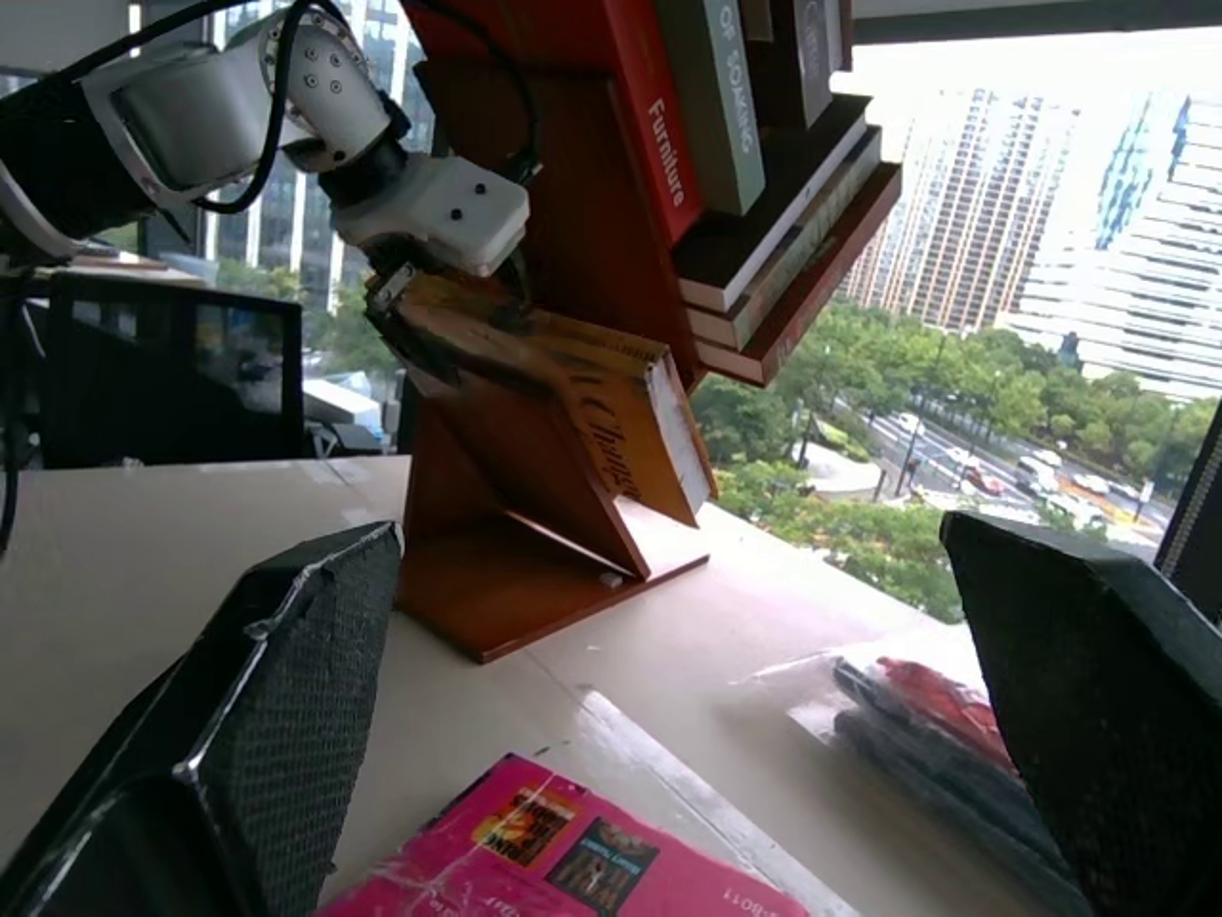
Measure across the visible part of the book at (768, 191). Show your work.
Physical span ≈ 15.8 cm
Edges: (687, 298), (843, 96)
Apparent span = sqrt((843 - 687)^2 + (298 - 96)^2) = 255 px
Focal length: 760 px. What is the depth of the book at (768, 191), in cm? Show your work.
Distance = focal length * physical span / apparent span = 760 * 15.8 / 255 = 47.1 cm
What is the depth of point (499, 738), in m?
0.398
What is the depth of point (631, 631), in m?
0.524
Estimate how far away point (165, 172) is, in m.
0.319
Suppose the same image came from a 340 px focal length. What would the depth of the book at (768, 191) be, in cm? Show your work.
Distance = focal length * physical span / apparent span = 340 * 15.8 / 255 = 21.1 cm
